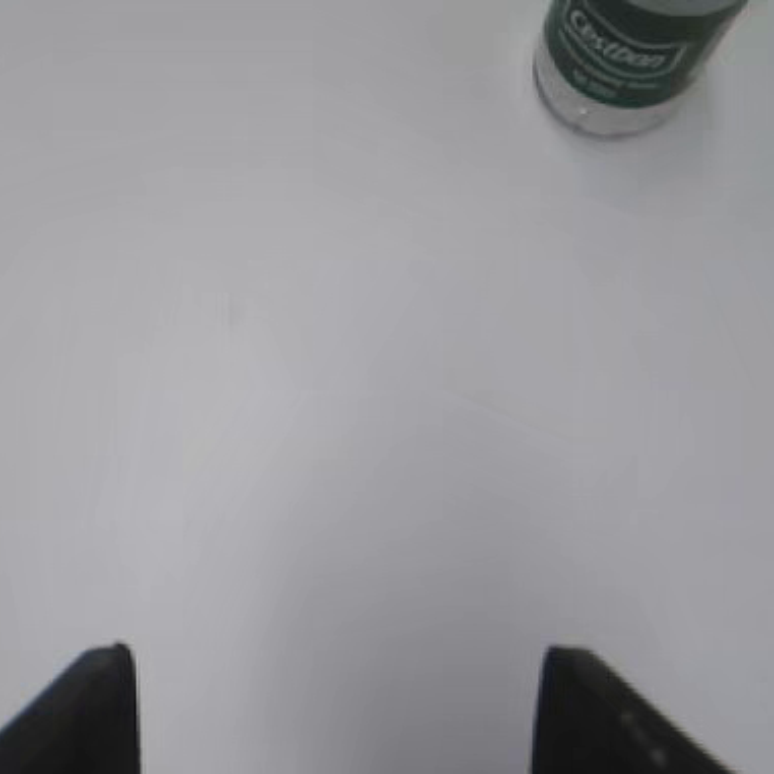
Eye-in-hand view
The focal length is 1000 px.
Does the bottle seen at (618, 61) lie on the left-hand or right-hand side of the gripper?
right
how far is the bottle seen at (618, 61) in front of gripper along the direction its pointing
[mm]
248 millimeters
